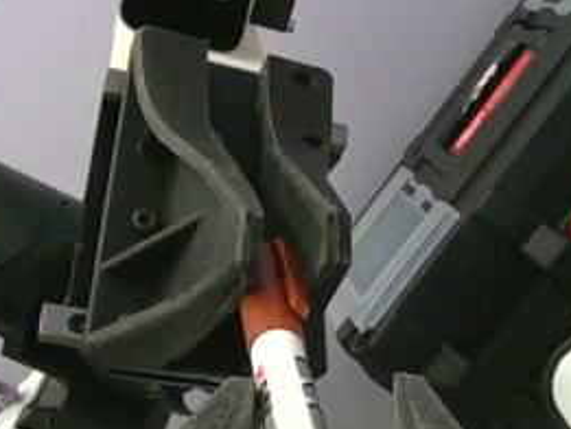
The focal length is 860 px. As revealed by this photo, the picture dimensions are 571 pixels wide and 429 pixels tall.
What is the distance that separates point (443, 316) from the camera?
1.796 ft

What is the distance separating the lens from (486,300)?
0.545 m

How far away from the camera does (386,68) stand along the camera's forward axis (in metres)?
0.706

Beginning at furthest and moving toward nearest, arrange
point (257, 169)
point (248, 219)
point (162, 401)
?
point (162, 401)
point (257, 169)
point (248, 219)

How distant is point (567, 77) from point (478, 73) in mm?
135

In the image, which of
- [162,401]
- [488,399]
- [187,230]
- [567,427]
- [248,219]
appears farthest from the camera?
[488,399]

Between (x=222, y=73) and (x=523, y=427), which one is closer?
(x=222, y=73)

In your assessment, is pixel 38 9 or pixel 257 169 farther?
pixel 38 9

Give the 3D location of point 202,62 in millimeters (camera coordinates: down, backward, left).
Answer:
(-44, -256, 23)

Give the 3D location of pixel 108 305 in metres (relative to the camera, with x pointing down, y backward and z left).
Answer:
(0.024, -0.228, 0.046)

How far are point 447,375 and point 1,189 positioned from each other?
0.327m

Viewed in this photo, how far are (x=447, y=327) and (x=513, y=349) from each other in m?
0.045

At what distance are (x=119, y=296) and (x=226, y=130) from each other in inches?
2.51

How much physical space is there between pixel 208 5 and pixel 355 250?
383 millimetres

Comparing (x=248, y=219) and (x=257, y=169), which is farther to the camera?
(x=257, y=169)

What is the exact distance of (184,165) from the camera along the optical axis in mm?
231

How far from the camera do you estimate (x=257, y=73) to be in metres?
0.296

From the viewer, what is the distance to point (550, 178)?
53.4cm

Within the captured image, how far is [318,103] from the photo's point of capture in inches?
10.31

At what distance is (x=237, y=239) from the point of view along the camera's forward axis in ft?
0.567

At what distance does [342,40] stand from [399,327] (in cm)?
25.8

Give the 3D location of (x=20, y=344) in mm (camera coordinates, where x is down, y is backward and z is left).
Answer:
(50, -334, 101)

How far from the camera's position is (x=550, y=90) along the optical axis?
0.542m
